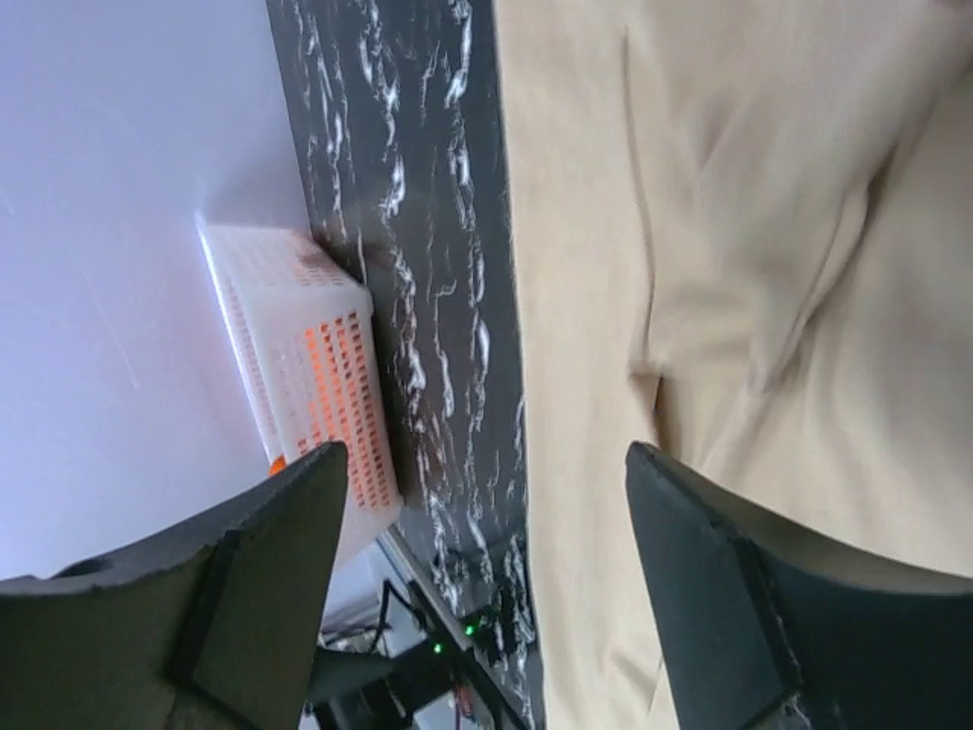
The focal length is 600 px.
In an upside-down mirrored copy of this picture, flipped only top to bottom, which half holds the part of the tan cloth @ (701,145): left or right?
Right
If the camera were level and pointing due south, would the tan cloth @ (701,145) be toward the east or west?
West
